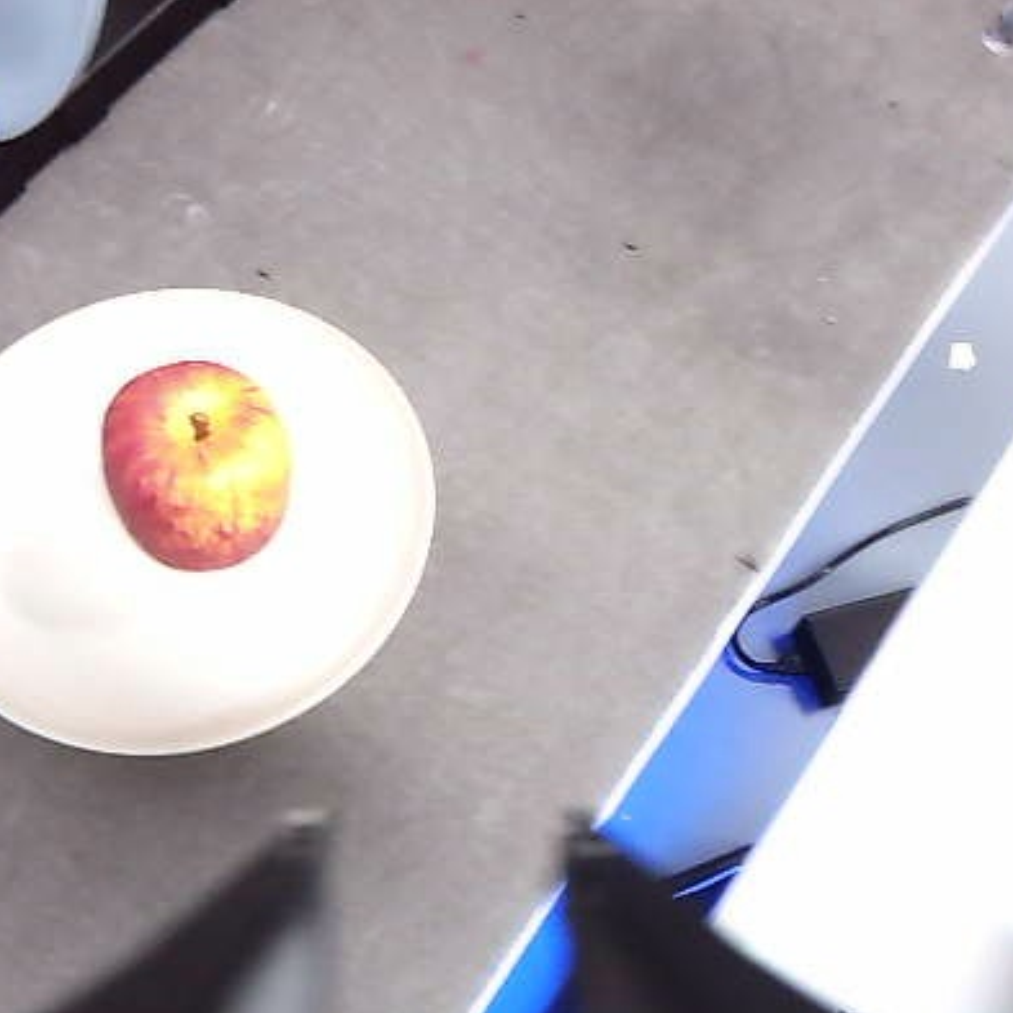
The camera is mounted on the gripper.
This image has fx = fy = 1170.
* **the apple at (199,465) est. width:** 6.8 centimeters
